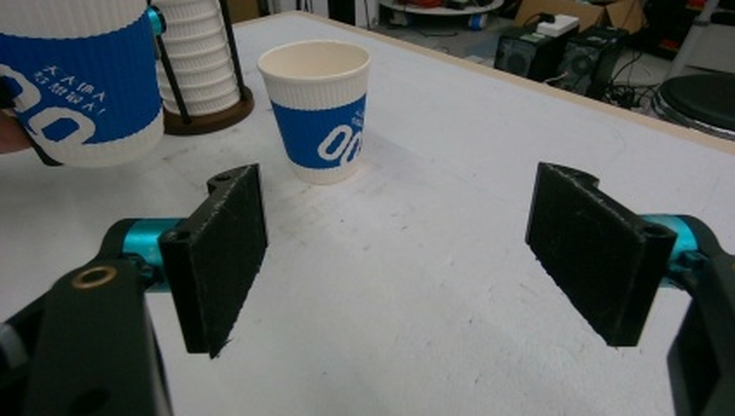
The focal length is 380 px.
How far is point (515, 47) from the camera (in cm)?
154.6
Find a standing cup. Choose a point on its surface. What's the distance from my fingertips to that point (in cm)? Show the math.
Where the fingertips would meet: at (397, 229), depth ~ 11.2 cm
Standing cup: at (316, 108), depth ~ 25.3 cm
Ahead = object depth - fingertip depth = 25.3 - 11.2 = 14.1 cm
Right of the fingertips ~ -4.3 cm
Down from the fingertips ~ -7.3 cm
Straight-line distance = sqrt(ahead**2 + right**2 + down**2) = sqrt(14.1**2 + (-4.3)**2 + (-7.3)**2) = 16.4 cm
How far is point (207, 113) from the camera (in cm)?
37.3
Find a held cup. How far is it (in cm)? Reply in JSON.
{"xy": [82, 82], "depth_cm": 15.1}
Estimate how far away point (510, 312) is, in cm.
21.2
